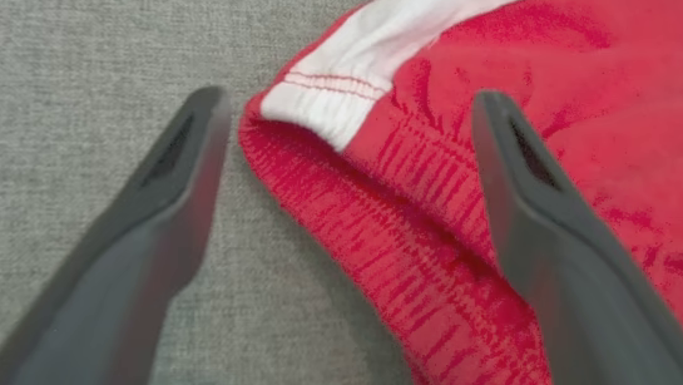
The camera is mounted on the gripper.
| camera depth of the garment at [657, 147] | 18.1cm |
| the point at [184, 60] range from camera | 15.1cm |
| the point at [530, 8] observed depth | 19.1cm |
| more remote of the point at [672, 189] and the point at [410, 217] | the point at [672, 189] |
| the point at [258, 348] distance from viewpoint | 14.0cm |
